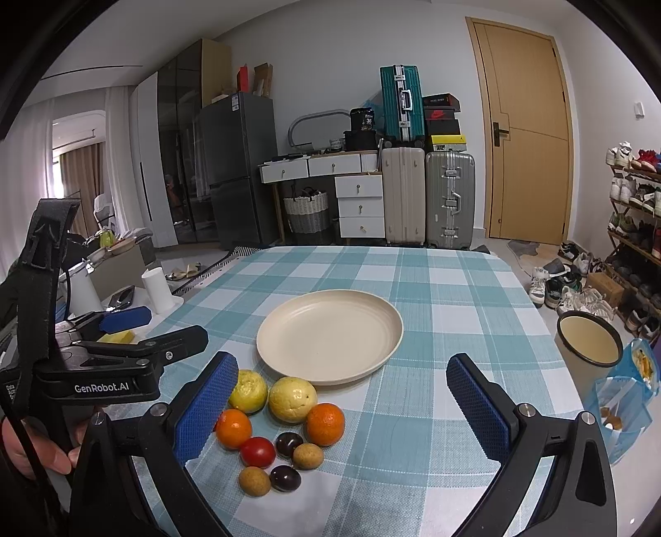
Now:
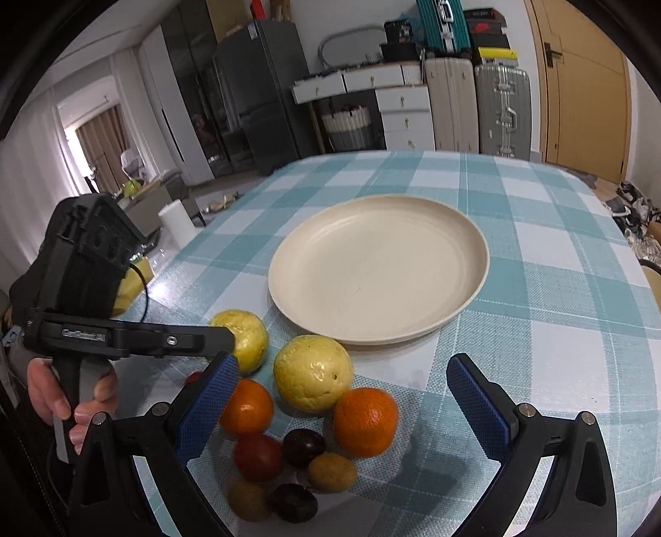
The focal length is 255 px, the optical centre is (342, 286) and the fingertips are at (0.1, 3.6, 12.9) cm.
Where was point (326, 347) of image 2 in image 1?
[302, 381]
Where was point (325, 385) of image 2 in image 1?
[302, 400]
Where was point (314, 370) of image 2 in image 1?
[295, 392]
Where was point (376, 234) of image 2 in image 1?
[329, 317]
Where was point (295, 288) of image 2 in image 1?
[276, 350]
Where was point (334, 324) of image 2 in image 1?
[302, 374]
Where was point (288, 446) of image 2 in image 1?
[279, 442]
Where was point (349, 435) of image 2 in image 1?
[317, 431]
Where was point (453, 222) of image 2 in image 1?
[383, 309]
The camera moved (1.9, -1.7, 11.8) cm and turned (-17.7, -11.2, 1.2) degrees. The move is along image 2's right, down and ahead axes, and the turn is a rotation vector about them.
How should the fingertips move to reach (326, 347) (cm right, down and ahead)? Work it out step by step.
Same point in image 1: (302, 381)
Lens distortion: too large to triangulate
Depth ≈ 14.4 cm
Right of the camera ≈ -0.9 cm
Down from the camera ≈ 3.6 cm
From the fingertips = (right, down, depth) − fingertips = (-0.9, 3.6, 14.4) − (0.1, 3.6, 12.9) = (-1.0, 0.0, 1.5) cm
Between the fingers? maybe
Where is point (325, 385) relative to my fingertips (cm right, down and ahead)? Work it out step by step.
Same point in image 1: (302, 400)
Lens distortion: too large to triangulate
Depth ≈ 13.0 cm
Right of the camera ≈ -0.9 cm
Down from the camera ≈ 5.3 cm
From the fingertips = (right, down, depth) − fingertips = (-0.9, 5.3, 13.0) − (0.1, 3.6, 12.9) = (-1.0, 1.7, 0.1) cm
Between the fingers? maybe
